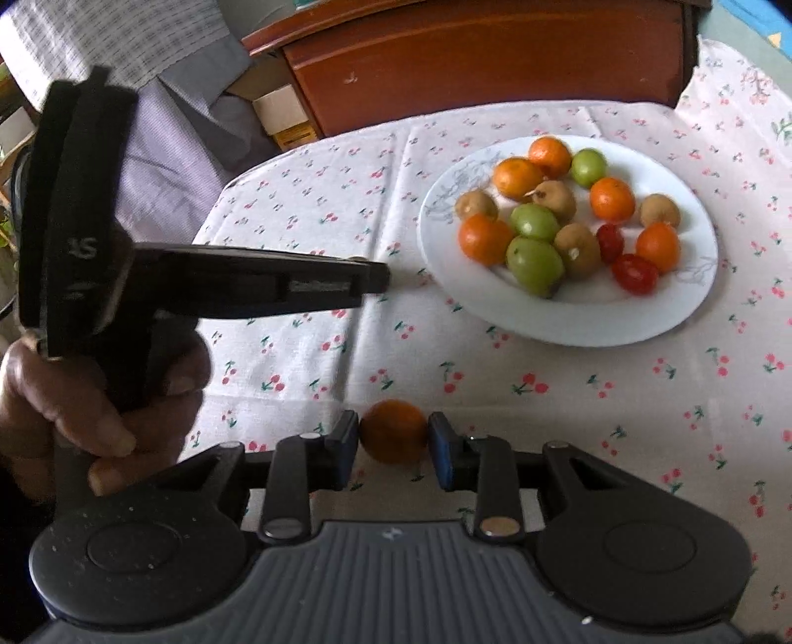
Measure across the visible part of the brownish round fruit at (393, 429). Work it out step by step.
Actual size ≈ 2.5 cm
Endpoints: (393, 399), (393, 463)
Size in pixels = 463 - 399 = 64 px
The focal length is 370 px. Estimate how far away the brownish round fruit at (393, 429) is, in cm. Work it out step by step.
Depth = focal length * actual size / size in pixels = 370 * 2.5 / 64 = 14.5 cm
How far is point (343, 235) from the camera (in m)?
0.286
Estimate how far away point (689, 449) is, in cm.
12.4
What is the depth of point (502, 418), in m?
0.169
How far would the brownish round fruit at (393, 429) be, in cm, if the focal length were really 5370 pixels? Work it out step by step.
Depth = focal length * actual size / size in pixels = 5370 * 2.5 / 64 = 209.8 cm
